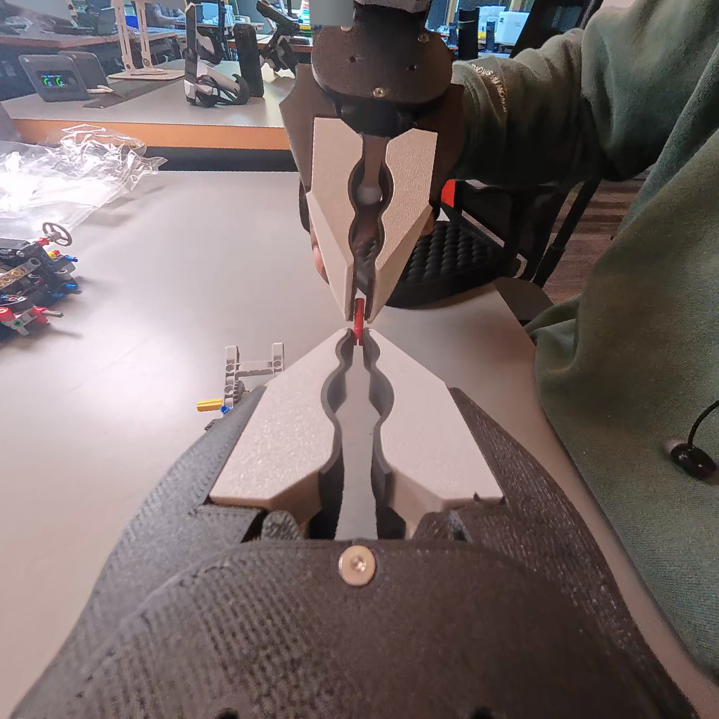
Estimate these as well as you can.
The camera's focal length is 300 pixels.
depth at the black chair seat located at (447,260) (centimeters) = 33
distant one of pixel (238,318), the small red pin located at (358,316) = pixel (238,318)
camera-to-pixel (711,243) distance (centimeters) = 16
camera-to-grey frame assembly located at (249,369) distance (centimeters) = 21
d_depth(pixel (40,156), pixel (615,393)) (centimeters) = 21
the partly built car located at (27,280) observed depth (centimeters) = 28
